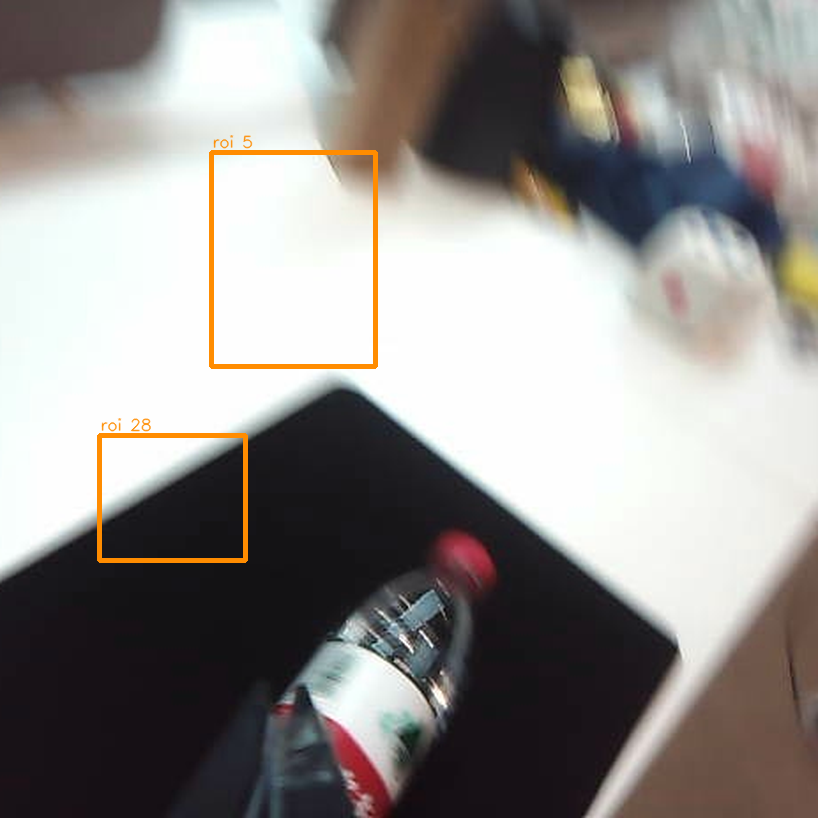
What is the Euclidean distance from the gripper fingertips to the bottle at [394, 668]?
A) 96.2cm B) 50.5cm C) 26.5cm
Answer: C)
